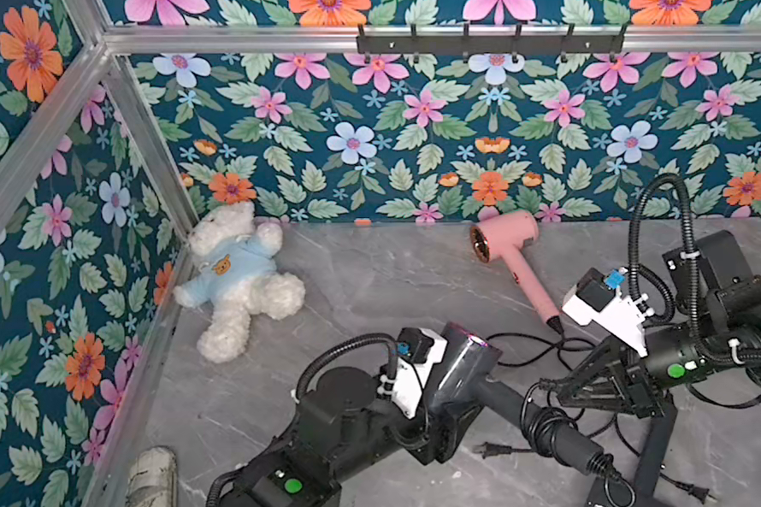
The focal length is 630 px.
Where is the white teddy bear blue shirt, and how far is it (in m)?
(233, 253), 1.067 m
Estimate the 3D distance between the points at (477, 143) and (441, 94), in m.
0.118
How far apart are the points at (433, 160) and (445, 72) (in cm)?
18.1
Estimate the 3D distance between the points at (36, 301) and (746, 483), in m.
1.026
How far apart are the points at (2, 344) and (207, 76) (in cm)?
49.9
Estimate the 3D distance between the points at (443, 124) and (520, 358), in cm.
42.6
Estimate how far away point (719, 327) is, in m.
0.557
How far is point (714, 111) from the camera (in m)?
1.070
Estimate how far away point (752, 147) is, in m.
1.129
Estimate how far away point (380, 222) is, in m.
1.250
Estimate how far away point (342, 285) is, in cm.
113.6
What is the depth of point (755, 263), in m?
1.236
